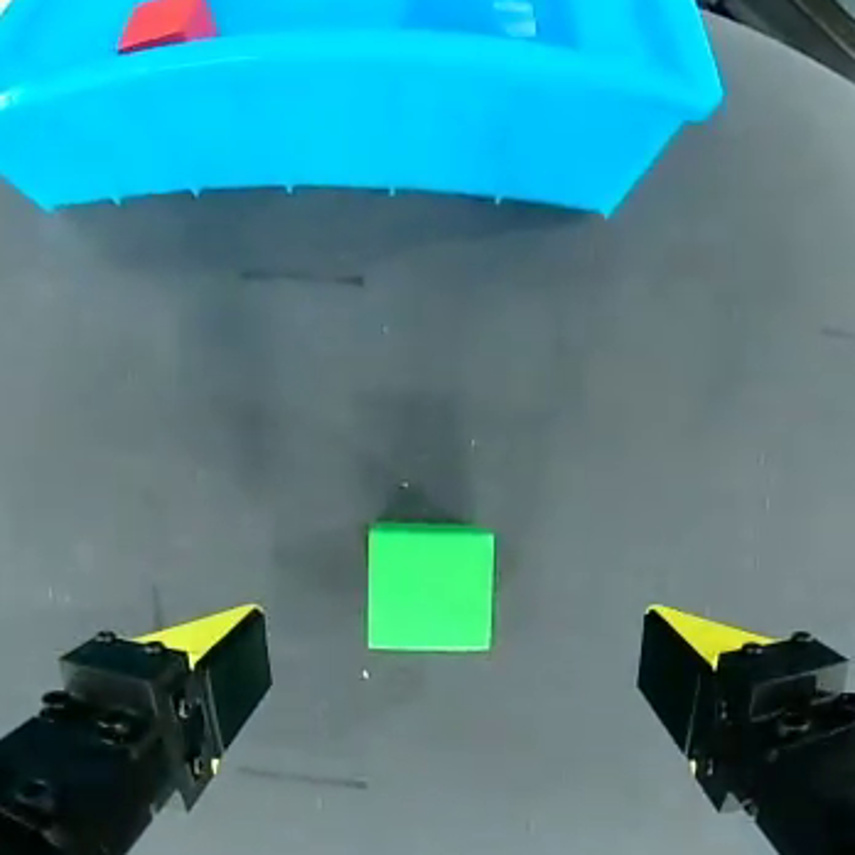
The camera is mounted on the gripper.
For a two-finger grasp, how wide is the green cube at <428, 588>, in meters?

0.029 m.

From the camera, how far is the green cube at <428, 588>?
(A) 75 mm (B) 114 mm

B

